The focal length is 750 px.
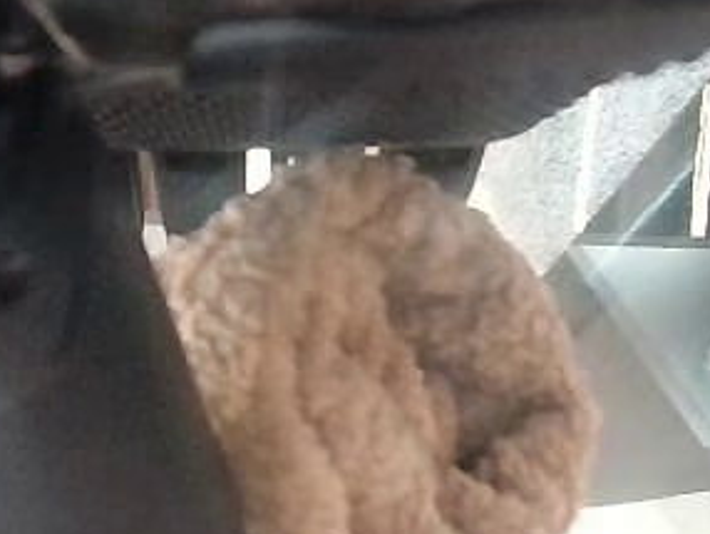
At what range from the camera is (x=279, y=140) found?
0.254 feet

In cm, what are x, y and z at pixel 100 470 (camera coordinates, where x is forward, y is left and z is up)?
(6.3, 2.3, -1.8)

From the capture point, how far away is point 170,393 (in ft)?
0.229

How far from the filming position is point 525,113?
0.075 m

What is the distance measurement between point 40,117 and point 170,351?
0.024 m

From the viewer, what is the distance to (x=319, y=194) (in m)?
0.085

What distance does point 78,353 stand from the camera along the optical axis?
6.1 cm

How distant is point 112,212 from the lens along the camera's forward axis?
0.213ft

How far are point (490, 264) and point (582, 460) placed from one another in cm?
2.4

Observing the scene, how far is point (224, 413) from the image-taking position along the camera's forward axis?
0.080 m

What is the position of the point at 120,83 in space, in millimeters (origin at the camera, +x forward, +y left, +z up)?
(62, 20, 15)

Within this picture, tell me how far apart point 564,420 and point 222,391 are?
0.126 feet

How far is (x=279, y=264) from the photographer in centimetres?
8.3

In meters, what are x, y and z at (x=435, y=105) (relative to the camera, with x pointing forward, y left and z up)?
(0.072, -0.007, 0.015)

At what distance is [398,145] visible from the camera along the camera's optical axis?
8.0 cm

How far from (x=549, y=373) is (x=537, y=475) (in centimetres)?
1.1

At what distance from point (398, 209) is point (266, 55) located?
30 mm

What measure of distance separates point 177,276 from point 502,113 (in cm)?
3.9
